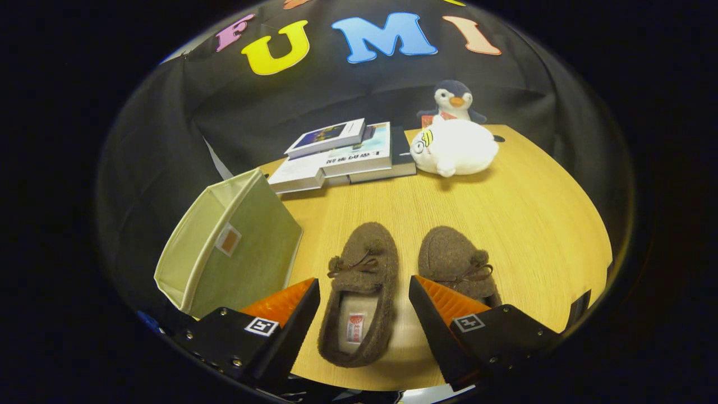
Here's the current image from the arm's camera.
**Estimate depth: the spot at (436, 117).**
384 mm

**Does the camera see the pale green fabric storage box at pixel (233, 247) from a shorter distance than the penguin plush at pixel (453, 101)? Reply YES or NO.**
YES

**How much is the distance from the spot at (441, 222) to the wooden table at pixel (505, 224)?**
116 mm

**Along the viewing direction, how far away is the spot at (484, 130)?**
294 mm

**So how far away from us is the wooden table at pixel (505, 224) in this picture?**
242 mm

